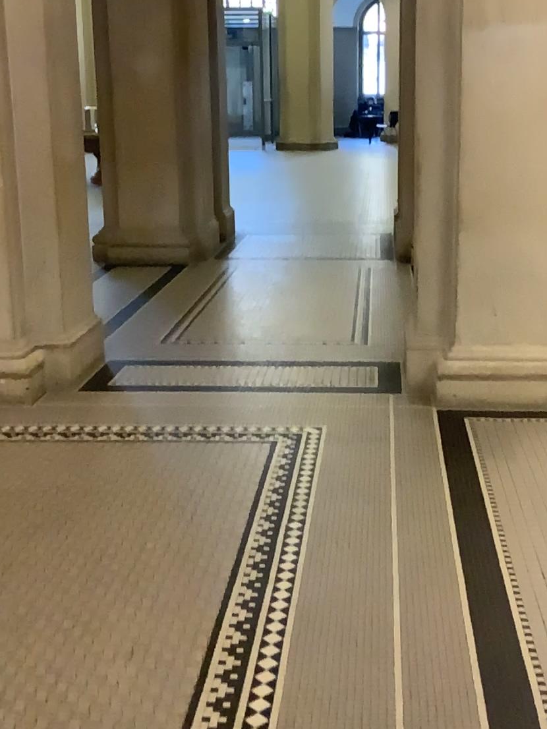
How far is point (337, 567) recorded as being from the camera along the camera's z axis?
10.9 ft

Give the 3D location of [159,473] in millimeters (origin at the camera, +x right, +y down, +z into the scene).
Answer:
(-437, 418, 4135)

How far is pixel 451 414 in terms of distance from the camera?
15.7 feet

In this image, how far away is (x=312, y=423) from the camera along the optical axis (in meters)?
4.64

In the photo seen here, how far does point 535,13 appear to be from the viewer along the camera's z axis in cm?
452

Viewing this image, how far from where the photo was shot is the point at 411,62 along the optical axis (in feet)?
15.9

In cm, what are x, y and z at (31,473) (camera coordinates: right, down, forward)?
(-94, 42, 418)

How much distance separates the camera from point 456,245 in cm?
476

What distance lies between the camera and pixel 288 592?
3.19 meters

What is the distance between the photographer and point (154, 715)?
8.49 feet

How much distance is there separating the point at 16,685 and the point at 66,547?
31.9 inches

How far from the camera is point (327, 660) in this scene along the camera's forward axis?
2813 millimetres

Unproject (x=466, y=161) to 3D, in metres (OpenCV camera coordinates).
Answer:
(0.87, -0.92, 4.67)

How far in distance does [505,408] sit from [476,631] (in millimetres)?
2019
